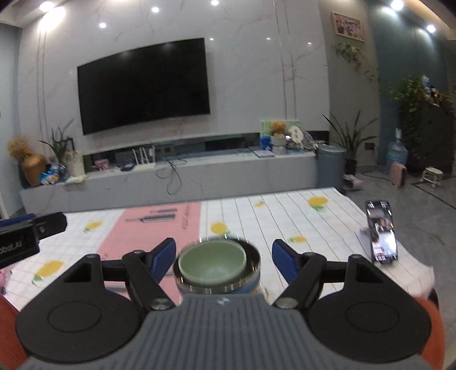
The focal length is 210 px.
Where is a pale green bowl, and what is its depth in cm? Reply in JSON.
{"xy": [216, 261], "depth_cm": 31.2}
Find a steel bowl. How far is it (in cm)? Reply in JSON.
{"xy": [246, 283], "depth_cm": 25.6}
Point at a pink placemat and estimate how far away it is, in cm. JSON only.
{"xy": [141, 228], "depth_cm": 62.6}
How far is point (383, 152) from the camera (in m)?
2.039
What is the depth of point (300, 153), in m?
1.826
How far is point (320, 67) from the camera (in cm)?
171.6
